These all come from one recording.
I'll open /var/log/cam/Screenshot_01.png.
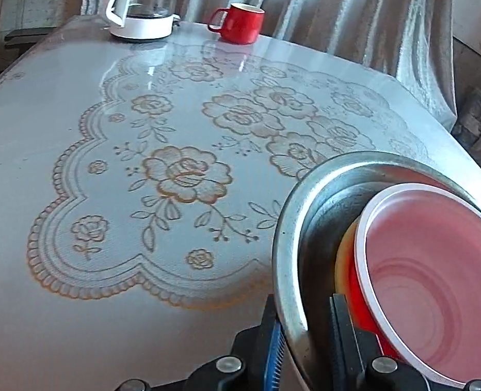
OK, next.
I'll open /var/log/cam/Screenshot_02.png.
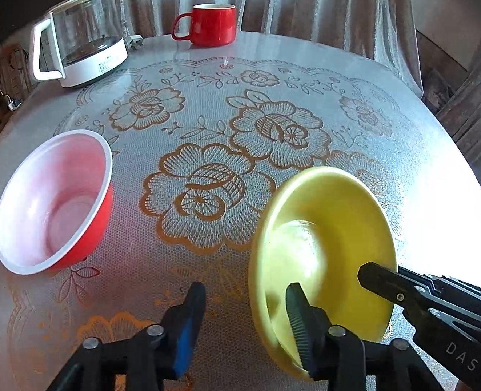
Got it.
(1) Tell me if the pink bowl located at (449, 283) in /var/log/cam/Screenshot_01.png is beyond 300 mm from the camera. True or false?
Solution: False.
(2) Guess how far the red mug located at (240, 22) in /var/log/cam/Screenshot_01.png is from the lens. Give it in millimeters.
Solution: 638 mm.
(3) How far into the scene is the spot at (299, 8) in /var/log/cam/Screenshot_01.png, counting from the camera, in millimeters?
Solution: 1625 mm.
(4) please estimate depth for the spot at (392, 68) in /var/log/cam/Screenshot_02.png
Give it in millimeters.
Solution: 1151 mm.
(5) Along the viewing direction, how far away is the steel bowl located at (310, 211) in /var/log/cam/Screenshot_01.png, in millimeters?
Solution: 138 mm.
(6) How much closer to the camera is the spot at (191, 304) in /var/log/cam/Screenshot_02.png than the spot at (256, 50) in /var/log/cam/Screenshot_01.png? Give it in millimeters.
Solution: 580 mm.
